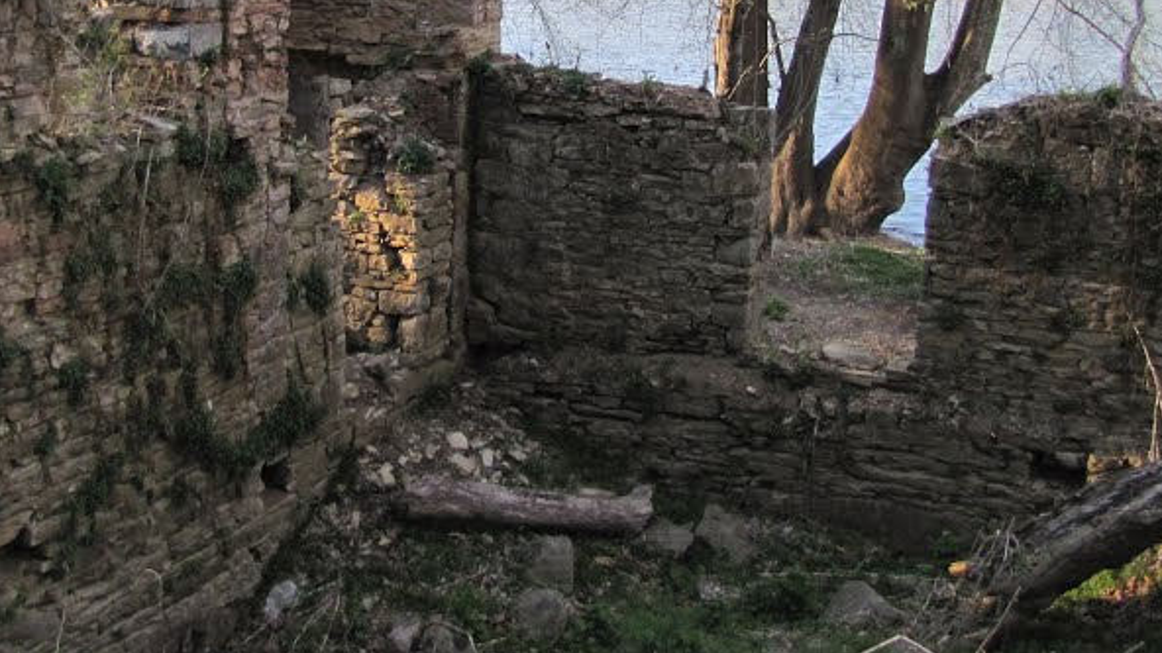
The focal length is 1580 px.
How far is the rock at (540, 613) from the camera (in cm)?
850.0
